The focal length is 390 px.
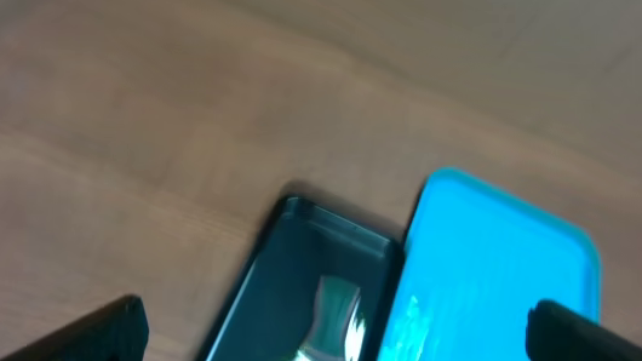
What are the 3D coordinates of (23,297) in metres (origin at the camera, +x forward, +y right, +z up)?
(0.439, -0.323, -0.127)

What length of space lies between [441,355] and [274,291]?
22.8 centimetres

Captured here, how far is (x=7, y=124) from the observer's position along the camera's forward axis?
0.525 meters

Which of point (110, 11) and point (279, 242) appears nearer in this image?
point (279, 242)

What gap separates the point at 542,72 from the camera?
619 mm

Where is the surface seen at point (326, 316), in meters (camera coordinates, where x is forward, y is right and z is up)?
(0.472, 0.007, -0.163)

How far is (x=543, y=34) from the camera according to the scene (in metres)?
0.568

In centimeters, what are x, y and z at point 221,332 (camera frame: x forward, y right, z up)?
(45.7, -11.4, -17.5)

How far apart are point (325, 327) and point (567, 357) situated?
1.360ft

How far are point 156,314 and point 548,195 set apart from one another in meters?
0.627

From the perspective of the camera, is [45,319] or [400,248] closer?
[45,319]

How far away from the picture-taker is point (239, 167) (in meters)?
0.564

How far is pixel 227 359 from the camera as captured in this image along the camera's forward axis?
44.7cm

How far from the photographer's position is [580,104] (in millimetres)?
641

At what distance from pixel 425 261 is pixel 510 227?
167 mm

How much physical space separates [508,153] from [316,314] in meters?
0.450

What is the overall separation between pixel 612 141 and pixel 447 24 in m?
0.374

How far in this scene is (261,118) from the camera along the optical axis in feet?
2.006

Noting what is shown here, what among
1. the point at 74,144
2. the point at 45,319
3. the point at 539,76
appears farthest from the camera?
the point at 539,76

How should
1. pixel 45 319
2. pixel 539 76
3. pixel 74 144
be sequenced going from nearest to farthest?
pixel 45 319 < pixel 74 144 < pixel 539 76

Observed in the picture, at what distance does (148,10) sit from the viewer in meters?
0.665

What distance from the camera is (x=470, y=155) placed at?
0.664 m

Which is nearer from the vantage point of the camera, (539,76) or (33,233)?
(33,233)
